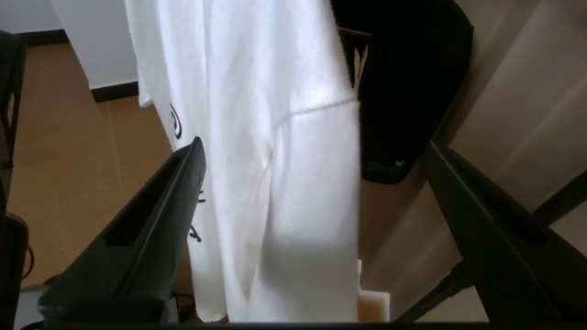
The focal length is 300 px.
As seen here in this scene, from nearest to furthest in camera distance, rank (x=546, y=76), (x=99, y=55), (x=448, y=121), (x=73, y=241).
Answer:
(x=546, y=76) → (x=448, y=121) → (x=73, y=241) → (x=99, y=55)

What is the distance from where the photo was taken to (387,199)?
898mm

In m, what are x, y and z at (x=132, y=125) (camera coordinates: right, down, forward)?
(-0.886, -0.226, 1.608)

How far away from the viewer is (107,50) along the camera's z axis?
156.6 centimetres

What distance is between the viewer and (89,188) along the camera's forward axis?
4.315ft

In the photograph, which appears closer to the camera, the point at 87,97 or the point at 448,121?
the point at 448,121

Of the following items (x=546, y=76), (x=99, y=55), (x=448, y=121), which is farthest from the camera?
(x=99, y=55)

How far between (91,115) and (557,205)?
6.435 feet

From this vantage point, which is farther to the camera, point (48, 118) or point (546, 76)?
point (48, 118)

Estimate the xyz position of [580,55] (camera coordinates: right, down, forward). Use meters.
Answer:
(0.370, -0.142, 0.372)

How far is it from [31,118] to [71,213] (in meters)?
0.752

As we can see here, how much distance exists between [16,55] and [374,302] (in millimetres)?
1243

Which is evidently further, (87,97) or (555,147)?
(87,97)

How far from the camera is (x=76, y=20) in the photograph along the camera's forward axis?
4.649 ft

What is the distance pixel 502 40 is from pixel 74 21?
70.09 inches

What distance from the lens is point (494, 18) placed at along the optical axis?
17.69 inches

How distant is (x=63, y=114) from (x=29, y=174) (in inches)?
17.31

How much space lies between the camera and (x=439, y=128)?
61.6cm

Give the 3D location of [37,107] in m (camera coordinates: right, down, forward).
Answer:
(-1.448, -0.330, 1.628)

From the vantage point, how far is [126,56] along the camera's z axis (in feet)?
5.318

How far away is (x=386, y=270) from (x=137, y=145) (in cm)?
133.3

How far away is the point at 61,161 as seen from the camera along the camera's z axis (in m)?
1.394

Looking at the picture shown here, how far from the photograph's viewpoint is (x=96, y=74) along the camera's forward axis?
1622 millimetres
